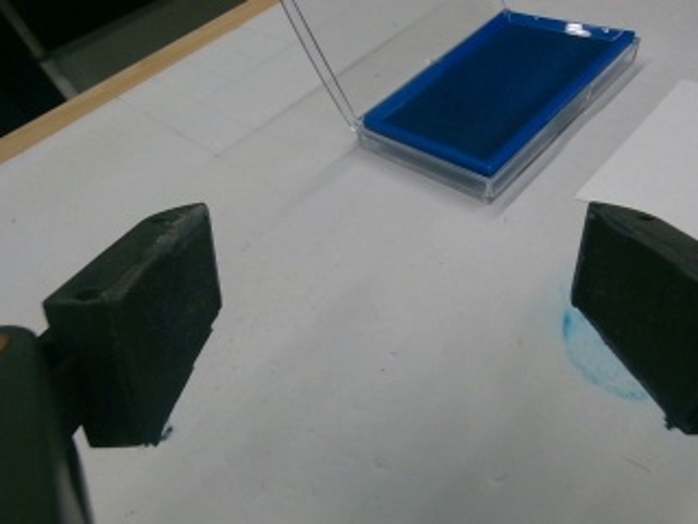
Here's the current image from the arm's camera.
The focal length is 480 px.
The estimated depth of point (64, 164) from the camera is 33 centimetres.
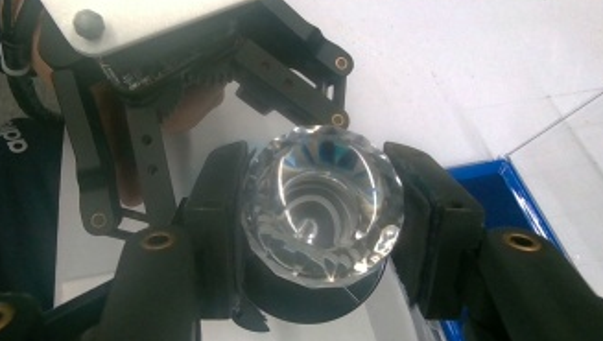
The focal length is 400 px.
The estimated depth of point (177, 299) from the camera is 6 centimetres.
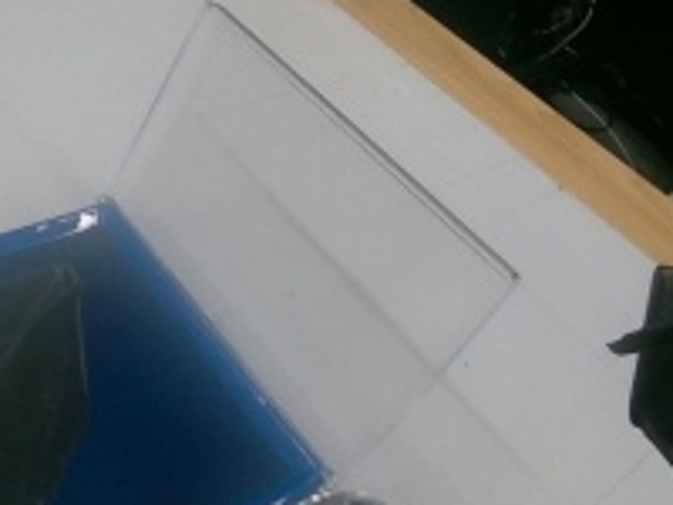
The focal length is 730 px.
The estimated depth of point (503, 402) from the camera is 28 centimetres.
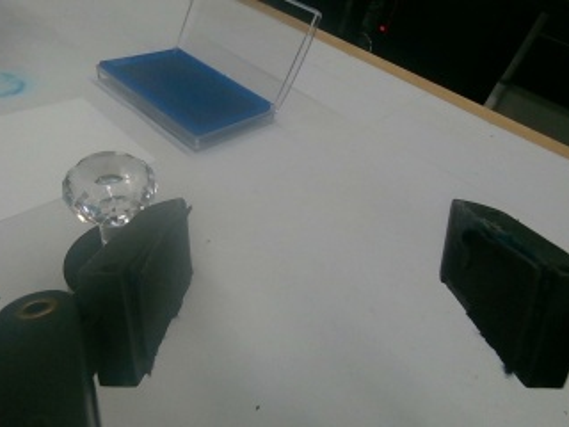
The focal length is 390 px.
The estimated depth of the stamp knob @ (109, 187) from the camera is 15 centimetres.
